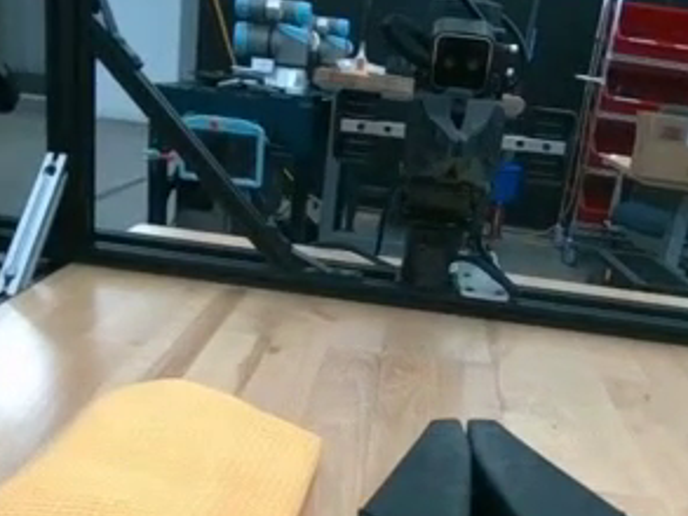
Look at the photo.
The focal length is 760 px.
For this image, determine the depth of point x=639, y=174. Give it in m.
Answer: Maybe 2.575 meters.
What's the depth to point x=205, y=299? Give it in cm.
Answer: About 70.4 centimeters from the camera.
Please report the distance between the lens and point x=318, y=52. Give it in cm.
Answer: Around 261.8 centimeters.
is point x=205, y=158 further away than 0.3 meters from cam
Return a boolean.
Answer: True
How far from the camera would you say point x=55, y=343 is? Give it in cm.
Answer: It's 58.0 centimeters away.
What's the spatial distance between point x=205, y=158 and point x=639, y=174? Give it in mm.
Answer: Best guess: 2173 millimeters.
